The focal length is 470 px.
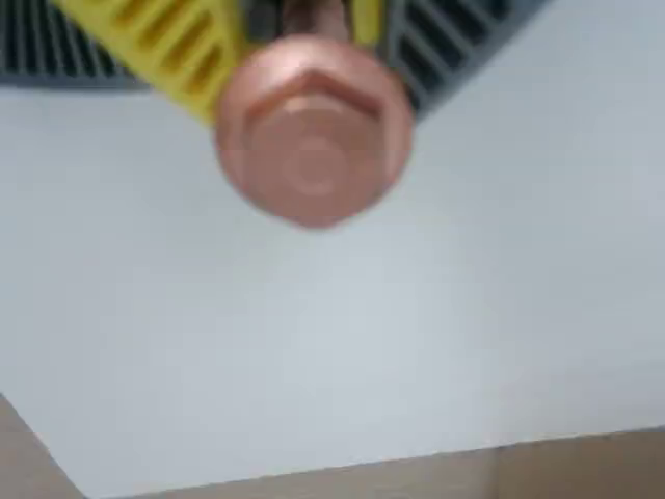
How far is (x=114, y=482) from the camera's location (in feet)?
0.94

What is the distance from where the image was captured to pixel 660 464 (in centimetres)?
29.5

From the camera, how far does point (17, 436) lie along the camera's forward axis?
0.29 meters

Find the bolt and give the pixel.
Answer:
(312, 129)

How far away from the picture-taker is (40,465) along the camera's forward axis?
0.28 metres

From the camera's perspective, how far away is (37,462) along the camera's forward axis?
0.912 ft
